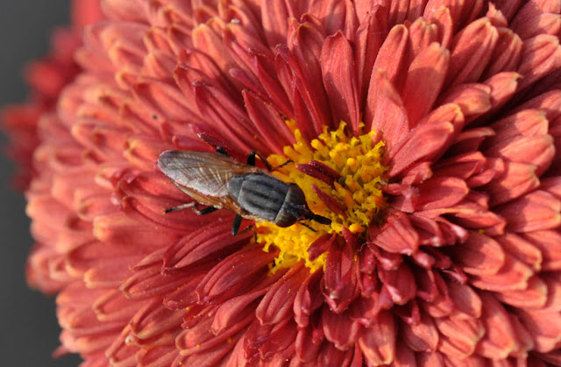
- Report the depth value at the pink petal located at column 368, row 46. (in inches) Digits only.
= 2.0
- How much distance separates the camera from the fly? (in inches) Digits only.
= 2.1
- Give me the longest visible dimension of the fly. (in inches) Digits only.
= 0.4
